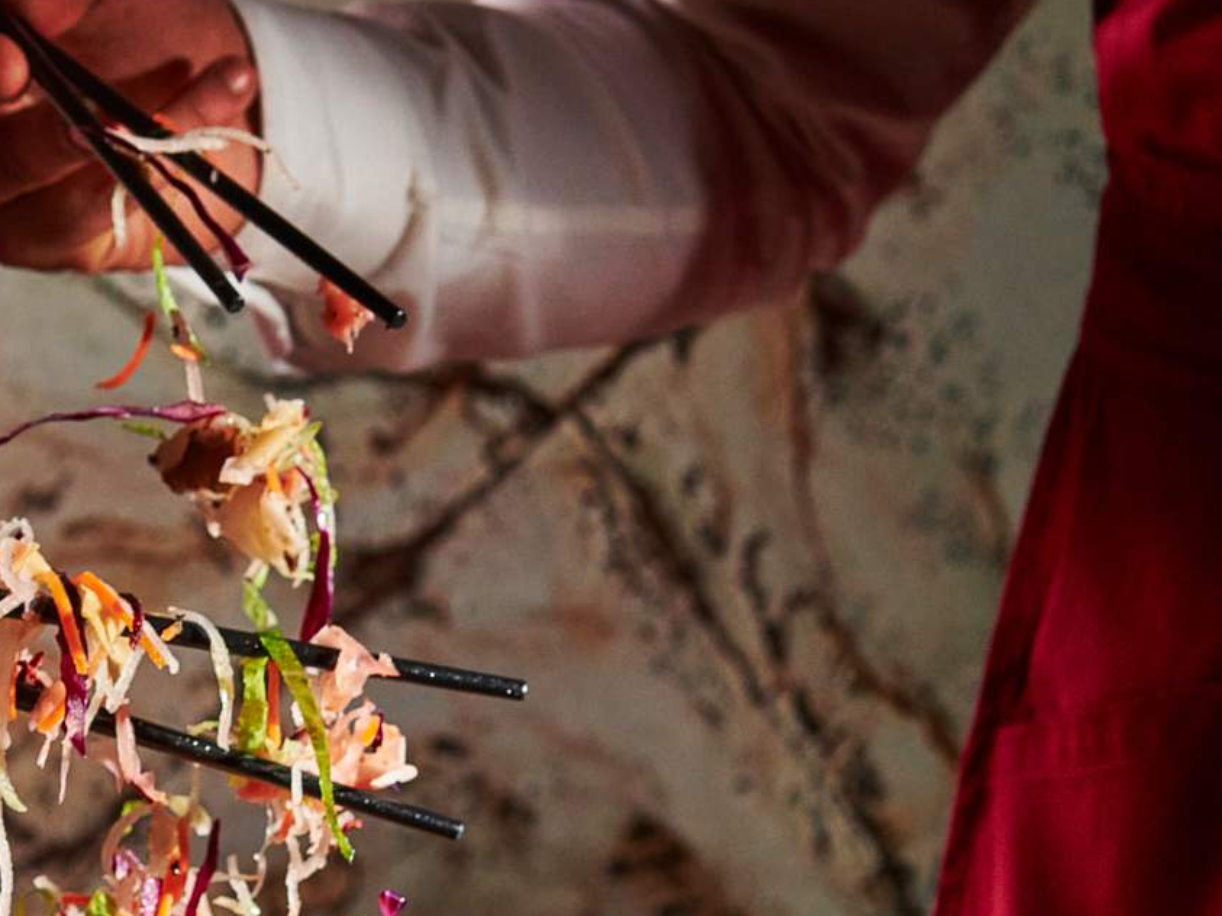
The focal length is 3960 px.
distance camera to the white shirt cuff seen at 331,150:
94.8 cm
